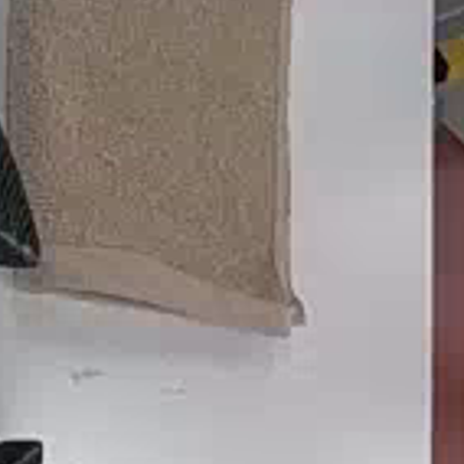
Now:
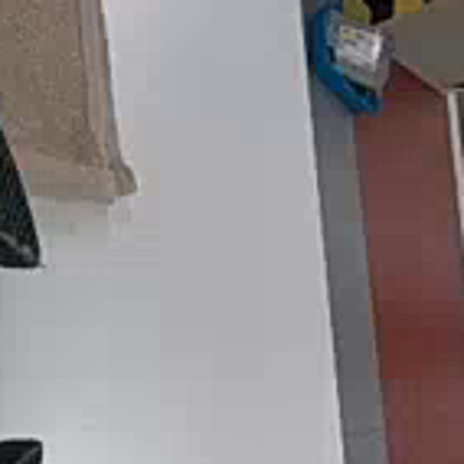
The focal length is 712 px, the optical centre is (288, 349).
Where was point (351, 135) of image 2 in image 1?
hidden
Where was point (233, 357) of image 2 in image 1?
[357, 420]
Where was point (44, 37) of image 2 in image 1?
[256, 116]
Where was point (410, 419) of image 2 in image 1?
out of view
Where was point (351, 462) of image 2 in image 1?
out of view
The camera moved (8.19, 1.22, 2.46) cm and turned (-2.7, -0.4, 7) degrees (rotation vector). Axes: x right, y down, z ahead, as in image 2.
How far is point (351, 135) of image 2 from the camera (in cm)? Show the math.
Match in image 1: hidden, so can't triangulate
Estimated depth ≈ 224.9 cm
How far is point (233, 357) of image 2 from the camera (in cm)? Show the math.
Match in image 1: (357, 420)
Lens distortion: small
Without the rotation = (357, 420) rotated by (2.7, 0.4, -7) degrees = (368, 377)
Parallax in x = 368 − 233 = 135 px
Pixels from centre = 368 − 288 = 80 px
Depth = (focal length × move right − pixels from centre × move ahead) ÷ parallax = (712 × 8.19 − 80 × 2.46) ÷ 135 = (5831.28 − 196.8) ÷ 135 = 5634.48 ÷ 135 = 41.7 cm
